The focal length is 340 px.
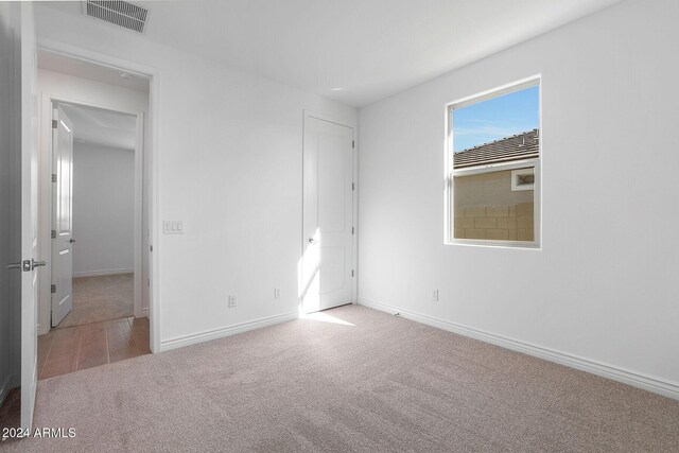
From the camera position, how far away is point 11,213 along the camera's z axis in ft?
7.42

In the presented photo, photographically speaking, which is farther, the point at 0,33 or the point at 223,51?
the point at 223,51

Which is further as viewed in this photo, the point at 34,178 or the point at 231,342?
the point at 231,342

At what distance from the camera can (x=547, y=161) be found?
273cm

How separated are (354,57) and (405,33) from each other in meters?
0.57

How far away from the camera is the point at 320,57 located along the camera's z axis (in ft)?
10.2

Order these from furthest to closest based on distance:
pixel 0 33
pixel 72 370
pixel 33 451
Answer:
pixel 72 370 > pixel 0 33 > pixel 33 451

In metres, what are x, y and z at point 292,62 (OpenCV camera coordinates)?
(-0.45, -1.56, 3.19)

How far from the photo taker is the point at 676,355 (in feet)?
7.07

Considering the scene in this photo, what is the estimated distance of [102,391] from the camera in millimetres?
2215

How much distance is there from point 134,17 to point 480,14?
255cm

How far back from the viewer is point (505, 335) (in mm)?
3008

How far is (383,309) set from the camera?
416cm

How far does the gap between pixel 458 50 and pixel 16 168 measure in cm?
351

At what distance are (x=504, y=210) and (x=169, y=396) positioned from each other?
3.06m

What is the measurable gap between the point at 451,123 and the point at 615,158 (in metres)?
1.51

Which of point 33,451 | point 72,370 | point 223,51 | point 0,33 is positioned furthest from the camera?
point 223,51

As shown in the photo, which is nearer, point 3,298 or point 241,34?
point 3,298

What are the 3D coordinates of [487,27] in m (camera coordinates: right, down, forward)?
(1.15, -1.54, 2.60)

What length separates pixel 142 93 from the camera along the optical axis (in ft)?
12.5

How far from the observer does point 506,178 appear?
311 cm

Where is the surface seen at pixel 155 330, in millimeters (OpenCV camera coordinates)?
(-1564, 883, 2852)

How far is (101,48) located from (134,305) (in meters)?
3.01
